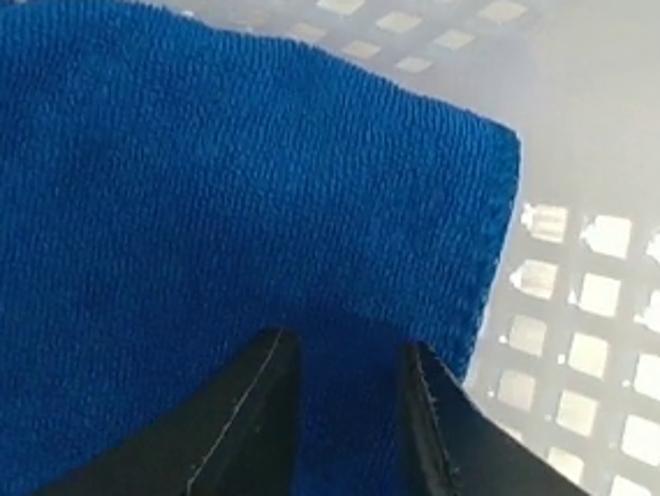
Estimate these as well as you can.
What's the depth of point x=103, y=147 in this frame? About 144 mm.
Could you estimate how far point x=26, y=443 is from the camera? About 151 mm.
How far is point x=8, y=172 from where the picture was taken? About 143 mm.
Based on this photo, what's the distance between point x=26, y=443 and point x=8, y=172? About 44 mm.
